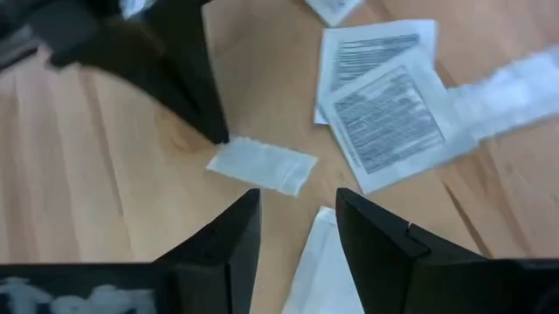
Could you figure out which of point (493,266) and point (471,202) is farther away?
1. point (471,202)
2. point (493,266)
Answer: 1
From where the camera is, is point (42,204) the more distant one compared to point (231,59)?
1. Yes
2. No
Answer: 1
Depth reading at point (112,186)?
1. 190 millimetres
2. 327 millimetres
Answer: 1
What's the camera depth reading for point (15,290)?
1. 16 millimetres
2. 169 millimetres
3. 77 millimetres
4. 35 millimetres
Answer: 4
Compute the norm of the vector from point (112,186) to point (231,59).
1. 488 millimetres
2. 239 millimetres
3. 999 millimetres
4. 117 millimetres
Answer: 4
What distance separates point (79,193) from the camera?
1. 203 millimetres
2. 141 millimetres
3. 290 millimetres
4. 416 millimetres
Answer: 1
